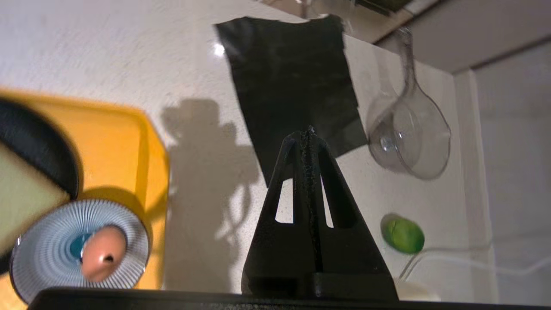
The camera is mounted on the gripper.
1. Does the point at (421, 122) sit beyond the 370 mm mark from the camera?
yes
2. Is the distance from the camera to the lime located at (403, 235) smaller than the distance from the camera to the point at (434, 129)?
yes
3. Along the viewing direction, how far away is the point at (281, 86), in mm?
475
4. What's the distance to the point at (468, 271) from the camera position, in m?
0.571
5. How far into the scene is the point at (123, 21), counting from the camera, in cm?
37.6
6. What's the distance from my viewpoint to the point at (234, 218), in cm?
39.7
